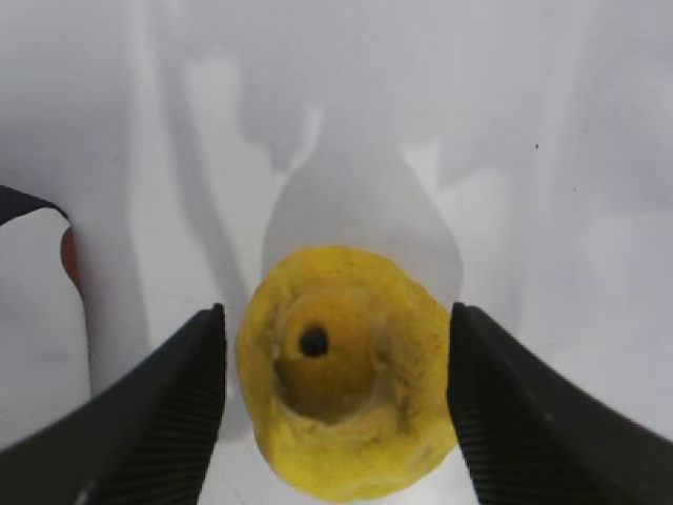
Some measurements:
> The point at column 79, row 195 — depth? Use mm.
204 mm.
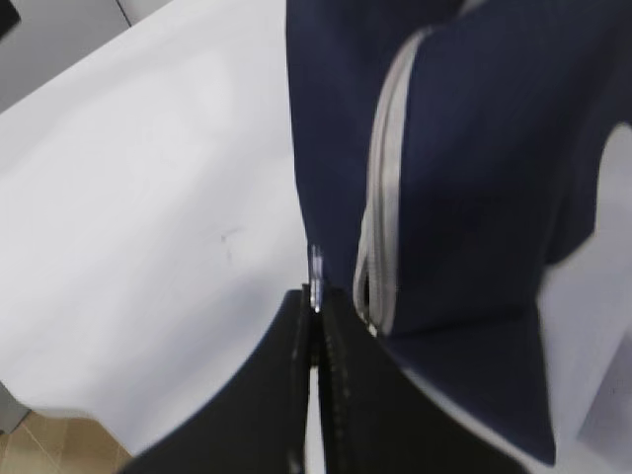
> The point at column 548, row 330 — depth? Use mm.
281 mm.
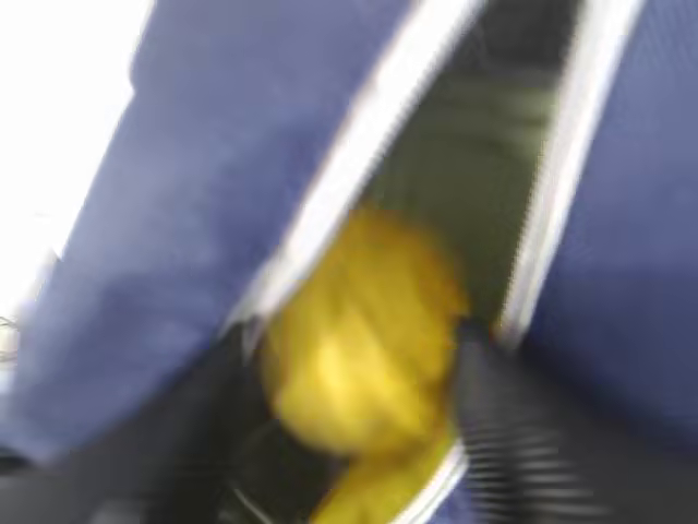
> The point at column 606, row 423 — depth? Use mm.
78 mm.
